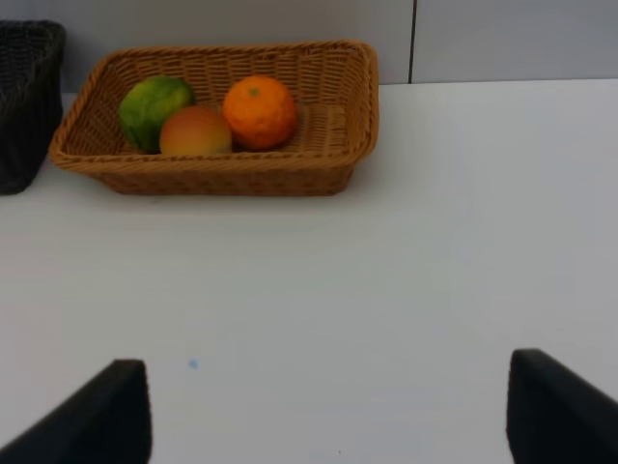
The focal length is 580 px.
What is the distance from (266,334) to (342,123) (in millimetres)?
261

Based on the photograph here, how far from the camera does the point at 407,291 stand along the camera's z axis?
465 millimetres

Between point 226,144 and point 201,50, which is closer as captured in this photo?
point 226,144

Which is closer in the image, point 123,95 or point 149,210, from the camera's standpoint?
point 149,210

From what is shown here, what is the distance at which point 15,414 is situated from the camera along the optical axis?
16.34 inches

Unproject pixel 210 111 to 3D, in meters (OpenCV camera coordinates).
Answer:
(-0.091, -0.118, 0.553)

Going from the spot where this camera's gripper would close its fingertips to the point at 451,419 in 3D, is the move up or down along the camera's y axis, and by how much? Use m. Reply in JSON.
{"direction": "down", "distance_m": 0.090}

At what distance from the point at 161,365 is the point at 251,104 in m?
0.257

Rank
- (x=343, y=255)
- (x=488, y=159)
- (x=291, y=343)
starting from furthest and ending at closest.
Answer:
(x=488, y=159) → (x=343, y=255) → (x=291, y=343)

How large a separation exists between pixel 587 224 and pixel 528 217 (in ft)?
0.155

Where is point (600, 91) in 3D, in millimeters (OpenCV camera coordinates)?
(315, -156, 633)

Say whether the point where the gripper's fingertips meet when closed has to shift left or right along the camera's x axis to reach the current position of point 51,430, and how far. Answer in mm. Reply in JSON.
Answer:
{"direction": "left", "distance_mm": 43}

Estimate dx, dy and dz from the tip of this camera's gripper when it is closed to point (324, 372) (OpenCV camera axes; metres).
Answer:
(0.008, 0.068, 0.300)

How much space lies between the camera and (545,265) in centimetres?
47.3

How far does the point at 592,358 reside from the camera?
0.412 m

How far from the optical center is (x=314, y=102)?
638 mm

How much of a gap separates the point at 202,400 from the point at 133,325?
0.303ft

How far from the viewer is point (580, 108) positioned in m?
0.613

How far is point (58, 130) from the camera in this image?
1.762 ft

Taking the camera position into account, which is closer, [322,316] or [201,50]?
[322,316]

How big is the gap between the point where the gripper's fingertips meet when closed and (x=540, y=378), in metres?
0.040

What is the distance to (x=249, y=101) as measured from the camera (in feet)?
1.817

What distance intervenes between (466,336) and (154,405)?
0.755 ft

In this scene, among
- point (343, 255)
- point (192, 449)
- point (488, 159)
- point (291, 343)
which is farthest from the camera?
point (488, 159)

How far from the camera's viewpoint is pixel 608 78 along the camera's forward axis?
648mm

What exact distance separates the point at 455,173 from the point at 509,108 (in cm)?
12.3

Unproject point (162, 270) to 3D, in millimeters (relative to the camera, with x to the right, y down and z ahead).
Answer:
(-124, 29, 500)
